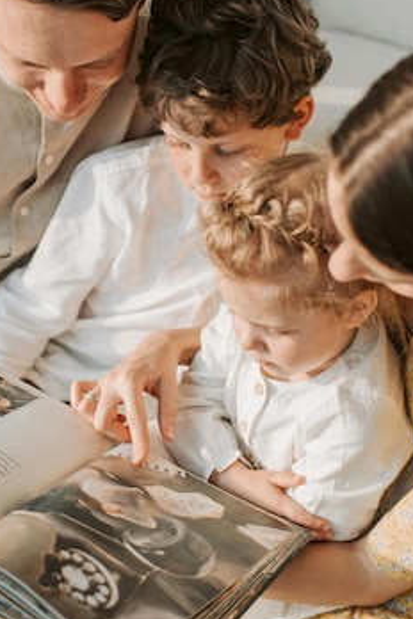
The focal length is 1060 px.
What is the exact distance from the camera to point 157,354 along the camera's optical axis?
1.14 metres

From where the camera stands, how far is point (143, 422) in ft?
3.41

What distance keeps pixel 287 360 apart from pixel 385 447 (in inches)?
5.0

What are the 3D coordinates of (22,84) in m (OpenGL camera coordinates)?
(-0.20, 0.24, -1.12)

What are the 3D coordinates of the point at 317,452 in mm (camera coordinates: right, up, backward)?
(106, -137, -1026)

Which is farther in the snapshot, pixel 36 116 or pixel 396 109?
pixel 36 116

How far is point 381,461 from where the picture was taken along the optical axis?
1.03 metres

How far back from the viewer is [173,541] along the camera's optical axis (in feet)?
2.96

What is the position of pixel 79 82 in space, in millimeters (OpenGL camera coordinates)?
(-131, 234, -1082)

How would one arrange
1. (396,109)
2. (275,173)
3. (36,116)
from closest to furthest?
(396,109) < (275,173) < (36,116)

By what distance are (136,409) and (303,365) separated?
0.17 metres

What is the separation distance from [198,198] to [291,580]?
454 millimetres

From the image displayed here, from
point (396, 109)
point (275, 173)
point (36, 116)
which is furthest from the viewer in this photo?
point (36, 116)

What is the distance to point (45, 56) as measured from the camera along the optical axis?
1.04 meters

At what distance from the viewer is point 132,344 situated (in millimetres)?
1294

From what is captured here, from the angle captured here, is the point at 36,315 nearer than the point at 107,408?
No

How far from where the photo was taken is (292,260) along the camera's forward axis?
37.6 inches

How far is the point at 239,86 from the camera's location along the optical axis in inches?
43.3

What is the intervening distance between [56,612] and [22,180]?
0.64 m

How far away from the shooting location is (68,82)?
106 cm

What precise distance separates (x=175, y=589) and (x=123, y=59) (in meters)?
0.58

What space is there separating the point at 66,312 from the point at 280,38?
42 centimetres

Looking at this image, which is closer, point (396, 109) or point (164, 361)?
point (396, 109)
